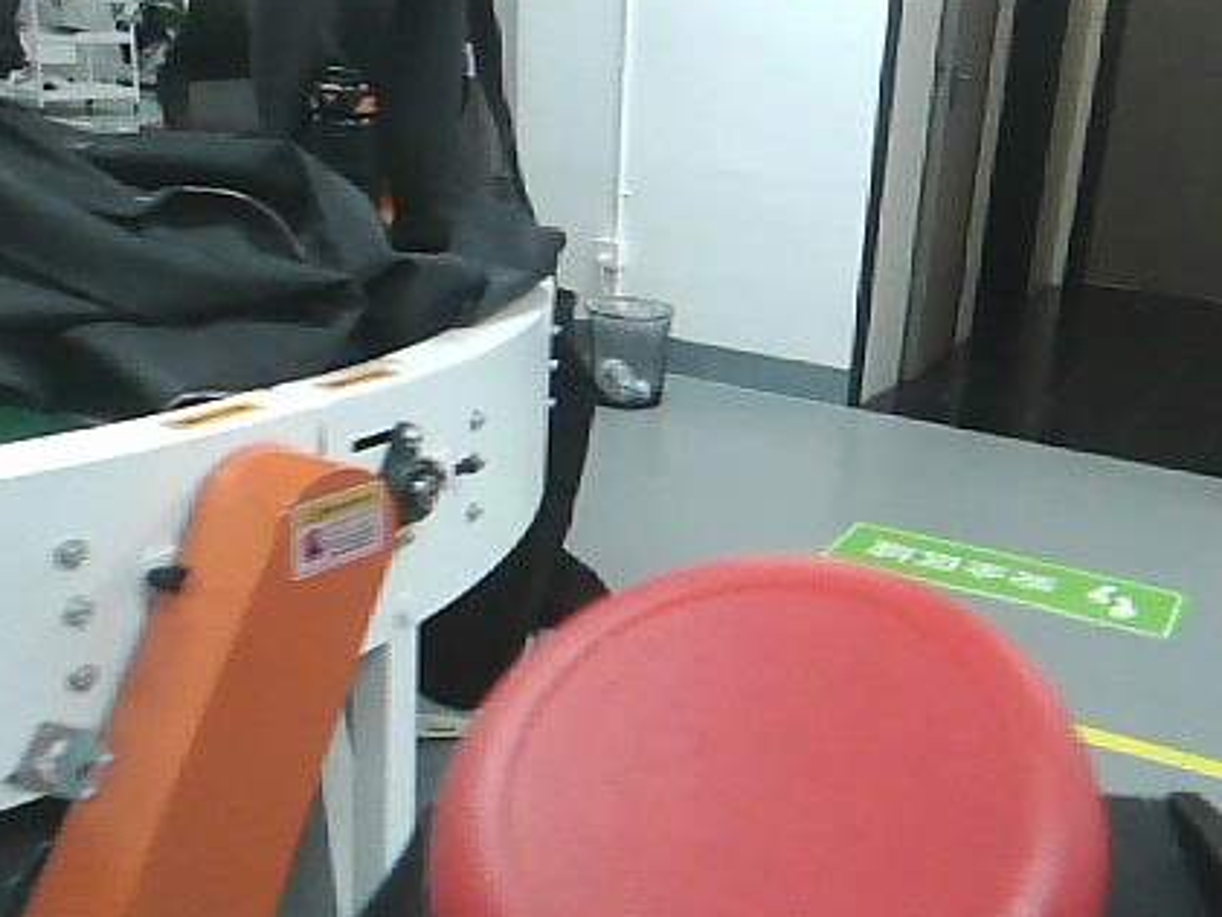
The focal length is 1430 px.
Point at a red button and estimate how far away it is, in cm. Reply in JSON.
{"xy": [767, 851], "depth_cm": 7.6}
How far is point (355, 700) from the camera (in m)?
1.30
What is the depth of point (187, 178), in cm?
123.7
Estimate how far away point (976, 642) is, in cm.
8.7
